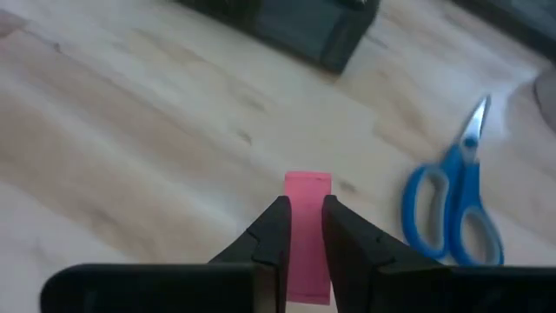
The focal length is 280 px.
Q: Next: depth of pixel (121, 156) minus depth of the small pink eraser at (307, 213). (Unit: mm) Number only.
A: 53
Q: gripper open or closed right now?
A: Partly open, narrow gap
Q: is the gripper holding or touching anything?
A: There's a pink rectangular block between the fingertips, but I can't tell for sure if it's actually gripped.
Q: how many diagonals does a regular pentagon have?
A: A regular pentagon has five diagonals.
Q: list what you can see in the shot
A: A pink rectangular block, blue-handled scissors, a dark boxy object at the top, part of a greyish object at the right edge, the black gripper fingers and a light wood-look surface.
